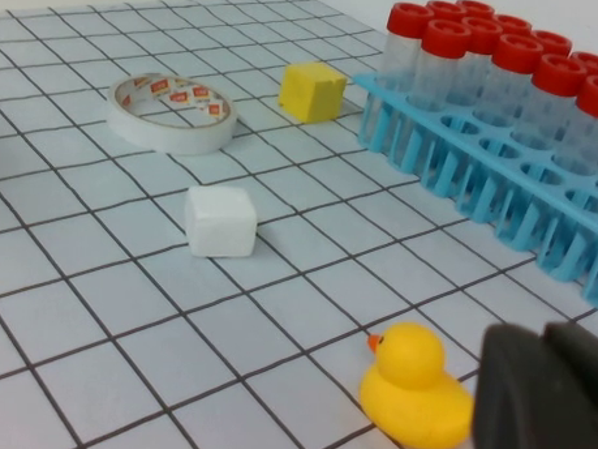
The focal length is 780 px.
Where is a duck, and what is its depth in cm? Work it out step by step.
Pixel: (414, 387)
Edge pixels: (368, 415), (447, 373)
Apparent size = sqrt((447 - 368)**2 + (415 - 373)**2) = 89 px
Real size ~ 3.8 cm
Distance = focal length * real size / apparent size = 780 * 3.8 / 89 = 33.3 cm
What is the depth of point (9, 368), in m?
0.337
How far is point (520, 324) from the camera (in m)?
0.418
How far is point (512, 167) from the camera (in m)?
0.458
